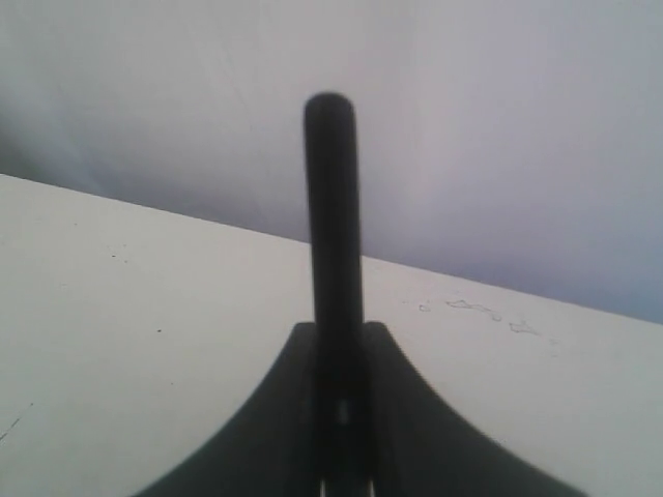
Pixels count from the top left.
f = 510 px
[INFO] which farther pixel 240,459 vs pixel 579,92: pixel 579,92
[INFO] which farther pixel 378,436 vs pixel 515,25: pixel 515,25
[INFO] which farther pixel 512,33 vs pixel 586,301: pixel 586,301
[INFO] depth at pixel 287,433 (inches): 3
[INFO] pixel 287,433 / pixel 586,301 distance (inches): 18
